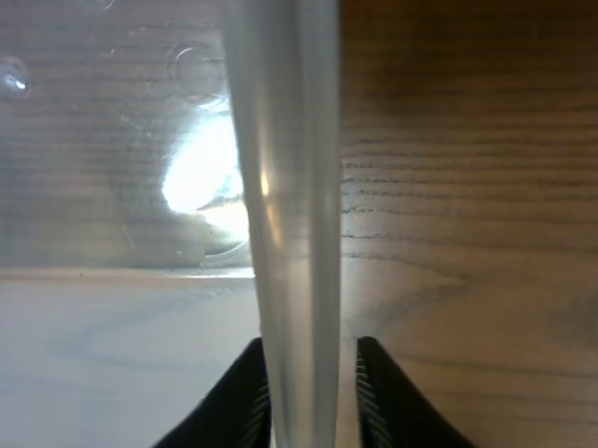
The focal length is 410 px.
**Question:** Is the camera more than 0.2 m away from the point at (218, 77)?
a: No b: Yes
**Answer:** a

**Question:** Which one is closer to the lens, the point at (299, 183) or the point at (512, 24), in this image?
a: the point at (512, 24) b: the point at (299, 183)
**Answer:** a

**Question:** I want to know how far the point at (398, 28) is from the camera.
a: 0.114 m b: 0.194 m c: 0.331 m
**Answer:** a

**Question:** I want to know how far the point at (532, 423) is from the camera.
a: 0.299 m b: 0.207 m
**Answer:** b

